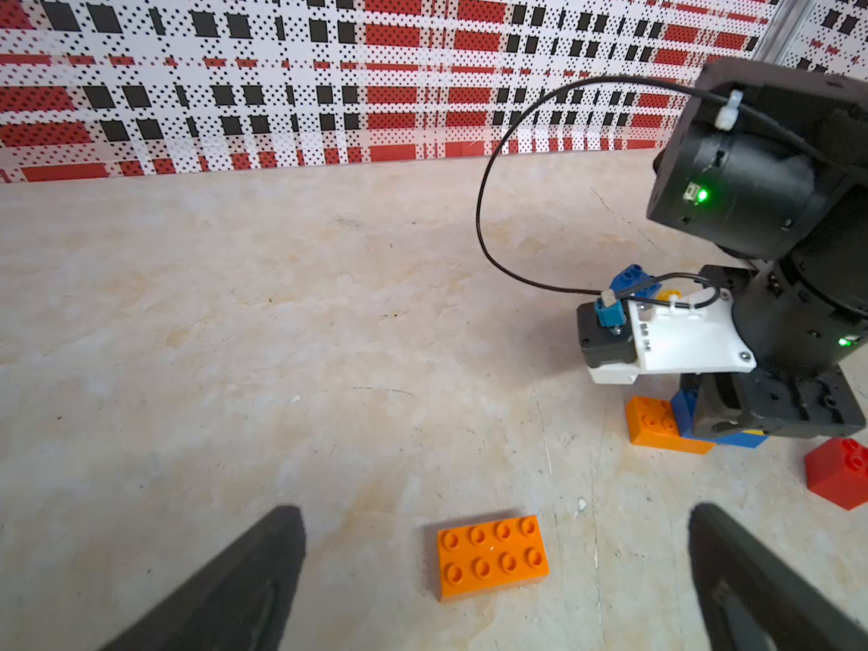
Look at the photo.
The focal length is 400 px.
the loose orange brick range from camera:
0.233 m
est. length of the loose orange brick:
0.062 m
